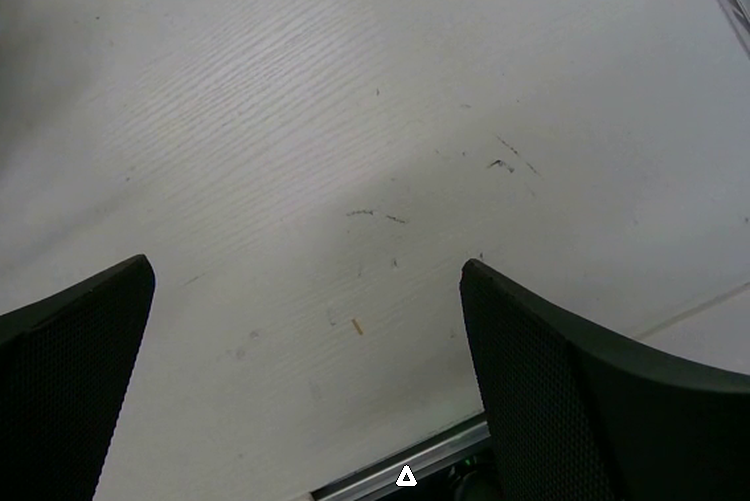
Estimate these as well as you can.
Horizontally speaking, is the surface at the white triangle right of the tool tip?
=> Yes.
